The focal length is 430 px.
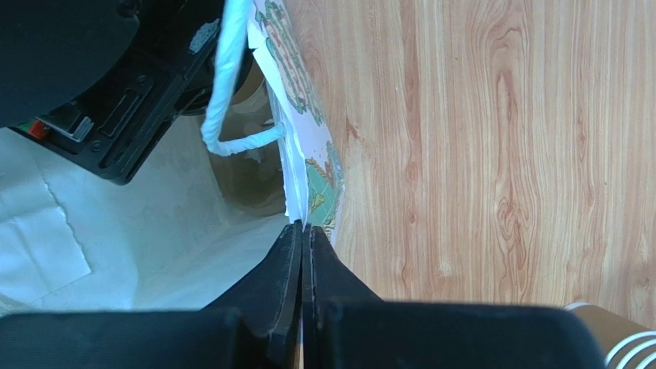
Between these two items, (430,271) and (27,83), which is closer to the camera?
(27,83)

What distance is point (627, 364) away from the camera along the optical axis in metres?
0.376

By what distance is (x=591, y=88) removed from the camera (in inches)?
17.53

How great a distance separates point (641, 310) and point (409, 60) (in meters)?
0.385

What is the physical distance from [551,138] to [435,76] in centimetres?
14.0

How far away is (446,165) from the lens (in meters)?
0.441

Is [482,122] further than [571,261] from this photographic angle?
No

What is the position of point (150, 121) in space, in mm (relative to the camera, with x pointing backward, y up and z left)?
(-153, 23, 65)

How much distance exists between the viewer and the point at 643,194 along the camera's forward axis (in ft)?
1.547

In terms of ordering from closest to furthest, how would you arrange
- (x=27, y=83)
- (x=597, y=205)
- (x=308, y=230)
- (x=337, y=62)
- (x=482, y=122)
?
(x=27, y=83) < (x=308, y=230) < (x=337, y=62) < (x=482, y=122) < (x=597, y=205)

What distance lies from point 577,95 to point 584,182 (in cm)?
9.2

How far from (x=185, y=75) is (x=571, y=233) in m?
0.452

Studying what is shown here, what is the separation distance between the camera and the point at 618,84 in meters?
0.448

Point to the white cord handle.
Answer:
[232,49]

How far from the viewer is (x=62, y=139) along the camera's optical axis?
14.8cm

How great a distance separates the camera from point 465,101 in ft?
1.418

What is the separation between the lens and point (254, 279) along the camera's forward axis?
93mm

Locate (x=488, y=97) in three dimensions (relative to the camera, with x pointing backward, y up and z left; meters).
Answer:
(-0.434, 0.087, -0.159)
